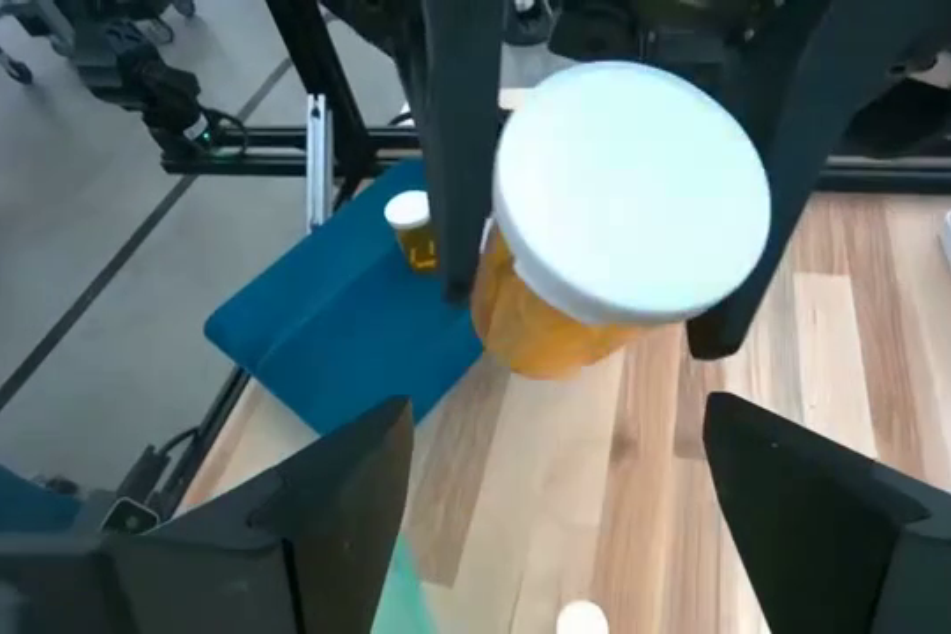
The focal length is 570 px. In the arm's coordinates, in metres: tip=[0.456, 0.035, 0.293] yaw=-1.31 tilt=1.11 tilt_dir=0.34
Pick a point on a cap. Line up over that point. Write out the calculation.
Cap: pixel (627, 168)
Spot straight below the gripper: (557, 414)
Error right in the image ≈ 0.016 m
Error up in the image ≈ 0.020 m
Image right, in the arm's axes = (cos(yaw), sin(yaw)) = (cos(-1.31), sin(-1.31)) = (0.258, -0.966)
Image up, in the arm's axes = (-sin(yaw), cos(yaw)) = (0.966, 0.258)
Move = error right × image right + error up × image up = 0.016 × (0.258, -0.966) + 0.020 × (0.966, 0.258) = (0.023, -0.010) m
New position = tip + move = (0.456, 0.035) + (0.023, -0.010) = (0.479, 0.025) m
Length of the move = √(0.023² + (-0.010)²) = 0.025 m
Already lined up (within 0.02 m)? 0.025 ≥ 0.02, so no
